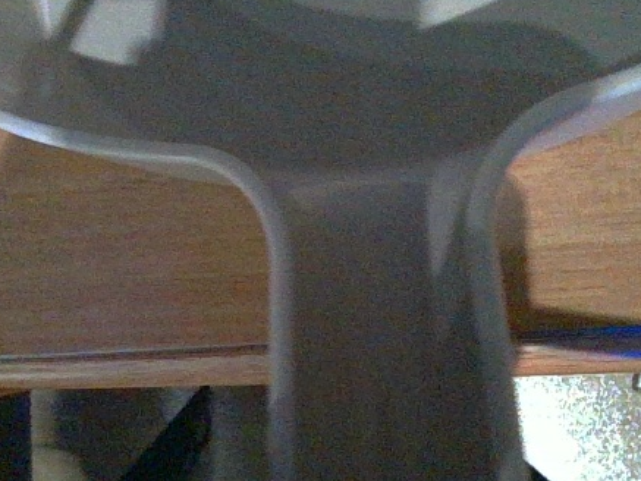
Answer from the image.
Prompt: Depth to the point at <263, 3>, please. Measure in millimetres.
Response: Approximately 168 millimetres.

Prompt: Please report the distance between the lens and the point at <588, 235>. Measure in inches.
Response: Approximately 6 inches.

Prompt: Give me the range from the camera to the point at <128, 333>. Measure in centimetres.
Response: Approximately 17 centimetres.

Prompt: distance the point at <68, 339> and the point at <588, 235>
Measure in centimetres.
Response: Approximately 15 centimetres.

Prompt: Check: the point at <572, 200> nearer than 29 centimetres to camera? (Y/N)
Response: Y.

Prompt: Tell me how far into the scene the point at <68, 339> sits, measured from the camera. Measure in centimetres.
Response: Approximately 17 centimetres.

